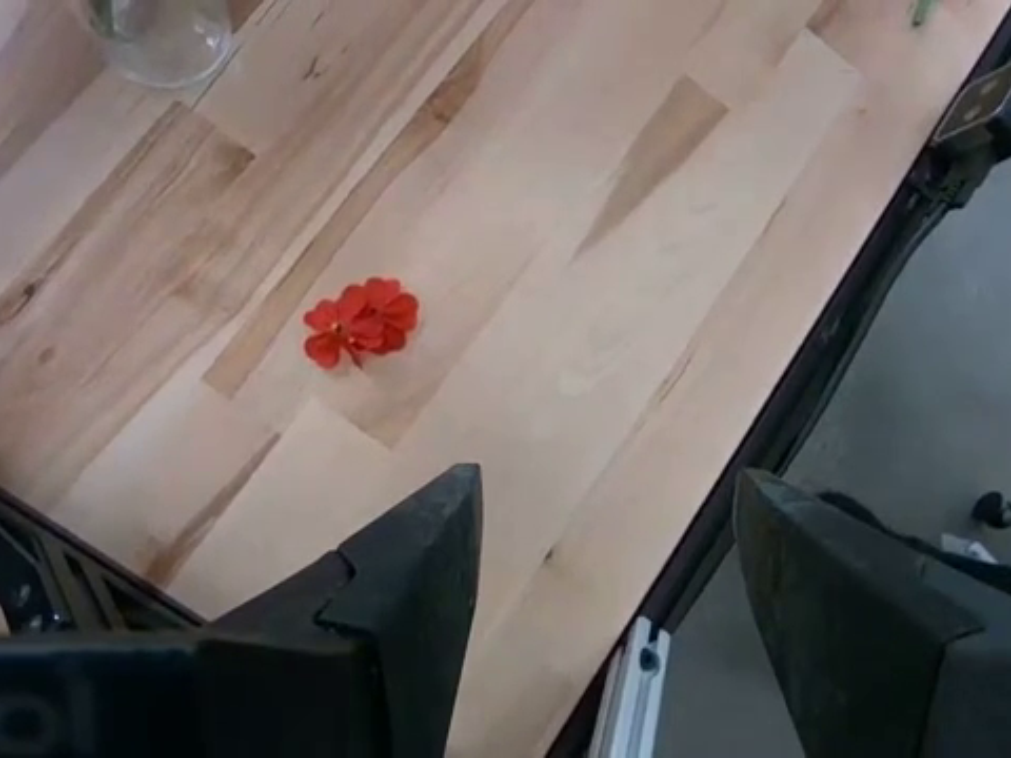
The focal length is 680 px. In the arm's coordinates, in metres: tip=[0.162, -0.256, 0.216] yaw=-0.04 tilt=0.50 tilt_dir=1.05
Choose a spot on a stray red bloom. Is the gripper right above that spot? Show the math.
Stray red bloom: at (363, 323)
Where the gripper would land: (466, 466)
Error right in the image ≈ -0.048 m
Error up in the image ≈ 0.065 m
Image right, in the arm's axes = (cos(yaw), sin(yaw)) = (cos(-0.04), sin(-0.04)) = (0.999, -0.040)
Image up, in the arm's axes = (-sin(yaw), cos(yaw)) = (0.040, 0.999)
Move = error right × image right + error up × image up = -0.048 × (0.999, -0.040) + 0.065 × (0.040, 0.999) = (-0.045, 0.067) m
New position = tip + move = (0.162, -0.256) + (-0.045, 0.067) = (0.117, -0.189) m
Length of the move = √((-0.045)² + 0.067²) = 0.081 m
Lined up (within 0.02 m)? 0.081 ≥ 0.02, so no
